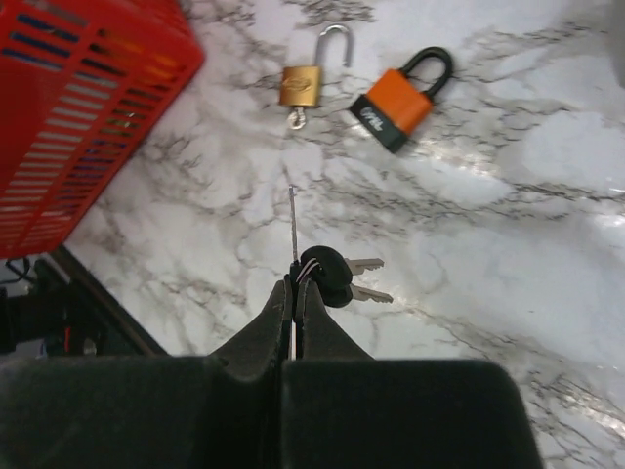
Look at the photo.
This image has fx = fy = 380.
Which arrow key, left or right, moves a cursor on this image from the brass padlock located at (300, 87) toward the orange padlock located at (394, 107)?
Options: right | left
right
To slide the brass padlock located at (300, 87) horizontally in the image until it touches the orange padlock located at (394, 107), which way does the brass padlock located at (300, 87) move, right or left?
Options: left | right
right
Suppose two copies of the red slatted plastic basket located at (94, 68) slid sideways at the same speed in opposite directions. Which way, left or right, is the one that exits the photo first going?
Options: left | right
left
